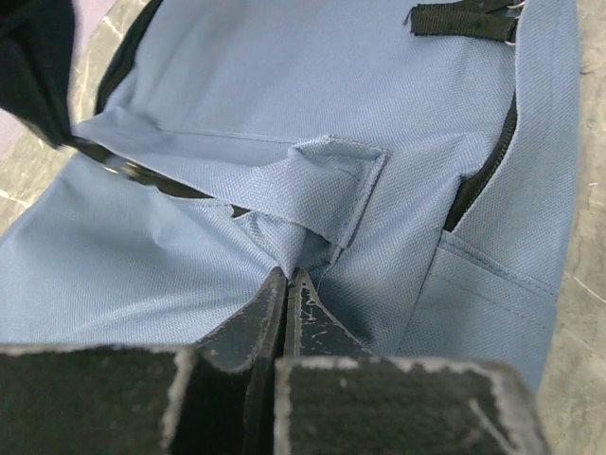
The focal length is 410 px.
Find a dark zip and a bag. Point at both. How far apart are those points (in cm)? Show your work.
Dark zip: pixel (473, 185), depth ≈ 15.9 cm
Bag: pixel (345, 147), depth ≈ 18.1 cm
Gap in the image plane ≈ 5.2 cm
Depth gap = 18.1 − 15.9 = 2.2 cm
Distance = √(gap in the image plane² + depth gap²) = √(5.2² + 2.2²) = 5.6 cm
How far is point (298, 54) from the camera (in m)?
0.243
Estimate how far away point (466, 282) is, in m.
0.161
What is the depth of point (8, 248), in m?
0.208
